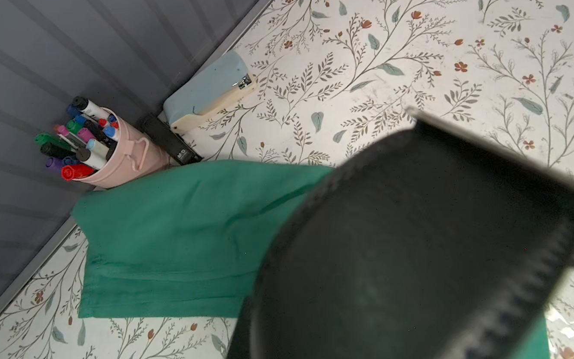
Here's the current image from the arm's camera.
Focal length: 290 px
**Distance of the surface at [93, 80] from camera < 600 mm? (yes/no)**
Yes.

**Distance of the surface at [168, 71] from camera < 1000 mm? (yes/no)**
Yes.

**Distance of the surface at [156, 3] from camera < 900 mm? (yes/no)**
Yes.

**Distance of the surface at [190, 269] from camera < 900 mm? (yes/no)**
Yes.

